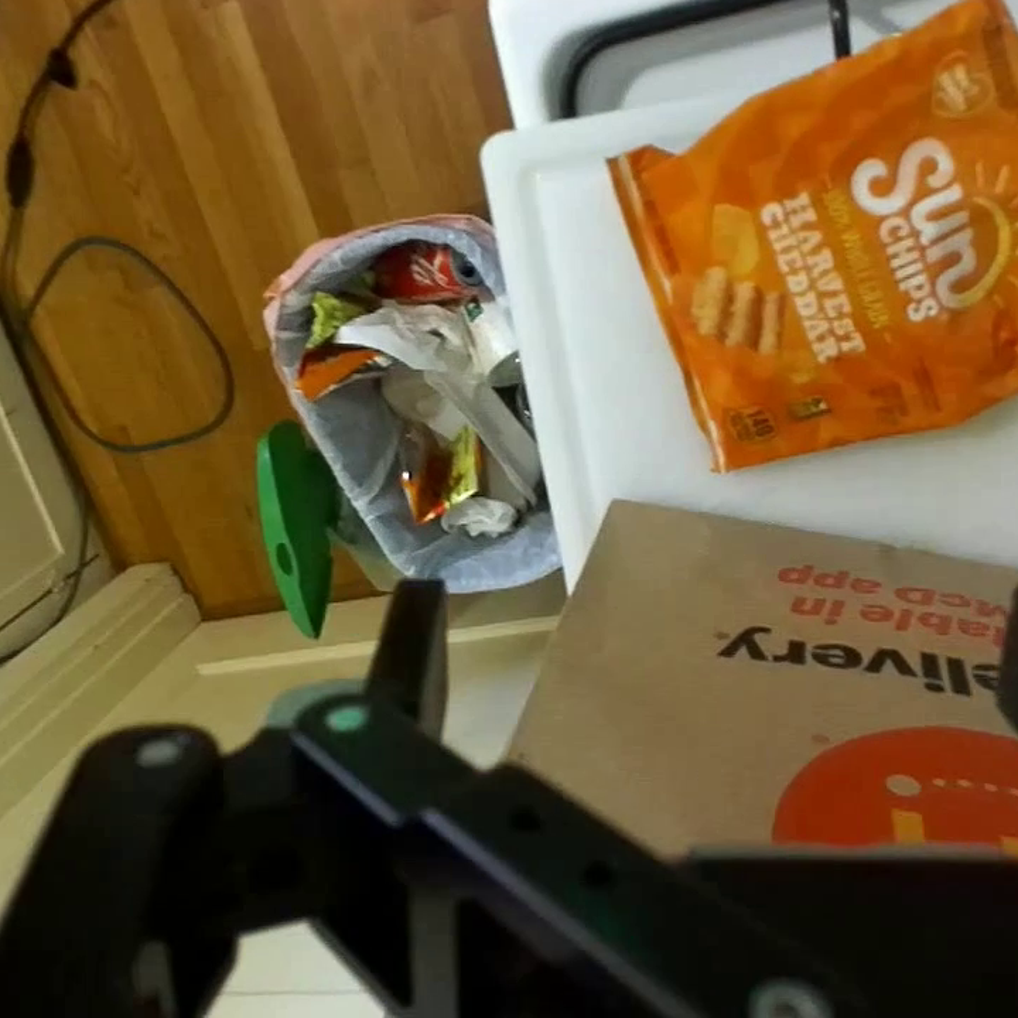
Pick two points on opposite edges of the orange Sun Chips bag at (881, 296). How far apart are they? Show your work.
True span ~ 13.6 cm
Endpoints: (807, 77), (927, 429)
Apparent span = sqrt((927 - 807)**2 + (429 - 77)**2) = 372 px
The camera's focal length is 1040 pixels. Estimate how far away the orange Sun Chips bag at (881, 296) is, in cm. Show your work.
Distance = focal length * true span / apparent span = 1040 * 13.6 / 372 = 38.0 cm
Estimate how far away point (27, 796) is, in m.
1.425
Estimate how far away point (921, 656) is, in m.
0.357
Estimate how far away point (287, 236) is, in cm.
149.9
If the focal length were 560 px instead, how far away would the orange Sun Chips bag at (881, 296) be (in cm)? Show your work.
Distance = focal length * true span / apparent span = 560 * 13.6 / 372 = 20.5 cm
